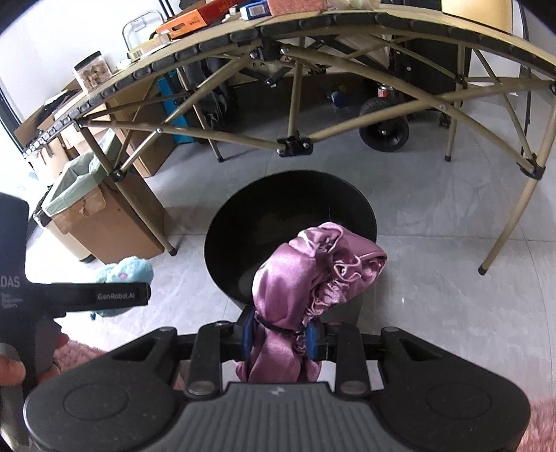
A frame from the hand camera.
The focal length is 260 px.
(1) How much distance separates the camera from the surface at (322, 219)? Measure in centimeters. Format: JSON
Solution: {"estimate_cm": 42.2}
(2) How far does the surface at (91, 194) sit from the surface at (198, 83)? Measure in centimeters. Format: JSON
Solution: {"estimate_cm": 50.8}
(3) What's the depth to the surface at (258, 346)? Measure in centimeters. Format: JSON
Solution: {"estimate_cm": 11.7}
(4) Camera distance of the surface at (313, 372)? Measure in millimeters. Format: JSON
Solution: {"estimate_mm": 116}
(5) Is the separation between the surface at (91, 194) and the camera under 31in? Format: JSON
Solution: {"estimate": true}
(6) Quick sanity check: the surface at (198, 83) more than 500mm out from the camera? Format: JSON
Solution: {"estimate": true}
